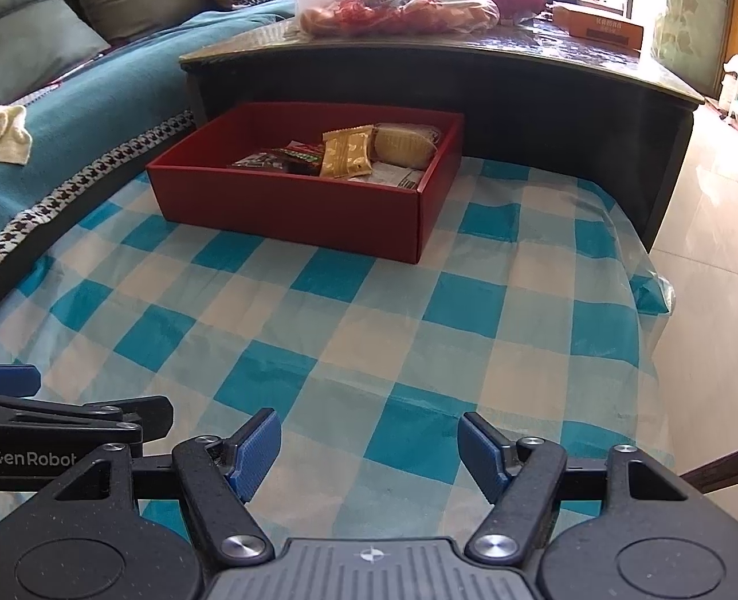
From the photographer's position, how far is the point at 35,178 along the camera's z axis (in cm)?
35.1

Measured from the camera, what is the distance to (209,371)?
286 mm

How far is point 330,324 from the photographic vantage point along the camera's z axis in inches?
12.21

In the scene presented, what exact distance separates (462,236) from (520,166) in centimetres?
15.5

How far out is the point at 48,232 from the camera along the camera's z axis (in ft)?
1.249

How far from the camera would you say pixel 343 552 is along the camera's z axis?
55mm

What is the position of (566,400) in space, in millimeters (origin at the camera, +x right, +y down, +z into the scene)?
(125, 63, 246)

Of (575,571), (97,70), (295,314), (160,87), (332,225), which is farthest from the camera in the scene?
(97,70)

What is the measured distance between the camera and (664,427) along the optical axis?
227mm

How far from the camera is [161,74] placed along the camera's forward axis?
508 mm

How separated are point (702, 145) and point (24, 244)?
2.037 meters

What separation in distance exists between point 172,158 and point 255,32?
0.312 m

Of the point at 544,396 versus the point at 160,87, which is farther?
the point at 160,87

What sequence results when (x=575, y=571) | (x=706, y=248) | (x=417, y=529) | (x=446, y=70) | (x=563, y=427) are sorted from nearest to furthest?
(x=575, y=571) → (x=417, y=529) → (x=563, y=427) → (x=446, y=70) → (x=706, y=248)

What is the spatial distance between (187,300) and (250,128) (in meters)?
0.286

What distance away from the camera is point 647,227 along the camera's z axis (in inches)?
17.40

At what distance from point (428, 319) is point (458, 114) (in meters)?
0.246

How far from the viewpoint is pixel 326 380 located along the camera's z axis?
0.276 metres

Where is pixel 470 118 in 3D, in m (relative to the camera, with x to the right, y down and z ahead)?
(0.112, -0.202, 0.437)

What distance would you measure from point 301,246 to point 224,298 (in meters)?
0.085

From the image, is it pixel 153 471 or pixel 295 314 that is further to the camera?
pixel 295 314

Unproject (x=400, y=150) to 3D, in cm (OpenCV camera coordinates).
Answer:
(3.1, -14.7, 40.3)

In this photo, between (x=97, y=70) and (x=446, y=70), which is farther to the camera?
(x=97, y=70)
